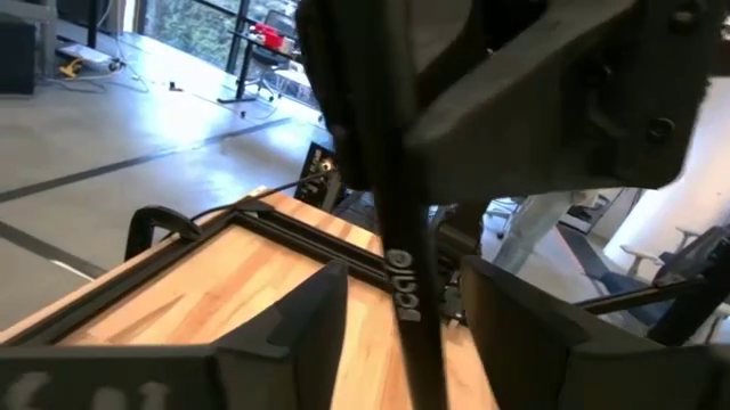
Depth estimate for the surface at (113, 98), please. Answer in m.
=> 2.990 metres.
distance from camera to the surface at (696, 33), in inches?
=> Its depth is about 2.9 inches.
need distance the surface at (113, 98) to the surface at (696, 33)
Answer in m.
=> Best guess: 3.728 metres.
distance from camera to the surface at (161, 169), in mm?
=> 2337 millimetres, roughly.
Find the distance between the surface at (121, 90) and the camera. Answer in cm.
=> 318.2 centimetres from the camera.
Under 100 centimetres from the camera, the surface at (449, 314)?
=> yes
